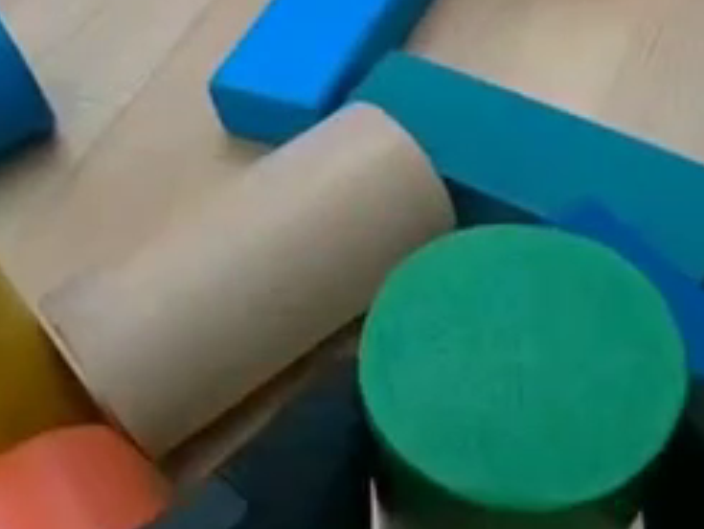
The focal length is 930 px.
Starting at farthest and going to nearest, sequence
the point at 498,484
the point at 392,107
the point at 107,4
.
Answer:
1. the point at 107,4
2. the point at 392,107
3. the point at 498,484

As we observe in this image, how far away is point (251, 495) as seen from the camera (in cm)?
7.2

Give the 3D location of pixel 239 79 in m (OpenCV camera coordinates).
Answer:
(-0.021, -0.036, 0.179)

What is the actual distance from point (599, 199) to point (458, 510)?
0.280 ft

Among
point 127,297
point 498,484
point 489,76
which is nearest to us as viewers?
point 498,484

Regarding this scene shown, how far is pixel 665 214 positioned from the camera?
0.492 feet

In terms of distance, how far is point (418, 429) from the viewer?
81mm

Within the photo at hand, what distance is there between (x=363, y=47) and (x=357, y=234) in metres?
0.055

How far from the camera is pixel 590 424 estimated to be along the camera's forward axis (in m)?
0.080

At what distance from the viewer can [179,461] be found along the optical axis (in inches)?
5.84

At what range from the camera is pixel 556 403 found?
3.21 inches

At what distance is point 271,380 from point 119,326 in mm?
31

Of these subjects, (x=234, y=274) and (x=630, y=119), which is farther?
(x=630, y=119)

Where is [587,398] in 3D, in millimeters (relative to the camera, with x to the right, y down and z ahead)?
(21, 12, 82)

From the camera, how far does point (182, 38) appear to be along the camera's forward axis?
21.1 centimetres

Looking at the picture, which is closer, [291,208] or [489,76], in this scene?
[291,208]

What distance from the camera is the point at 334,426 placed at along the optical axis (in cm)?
8.6

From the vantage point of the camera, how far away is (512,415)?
81 millimetres

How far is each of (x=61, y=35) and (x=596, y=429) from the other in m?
0.175

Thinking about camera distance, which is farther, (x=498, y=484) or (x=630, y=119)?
(x=630, y=119)

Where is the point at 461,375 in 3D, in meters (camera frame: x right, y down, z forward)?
(0.010, 0.010, 0.084)

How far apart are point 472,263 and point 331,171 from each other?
0.189 feet
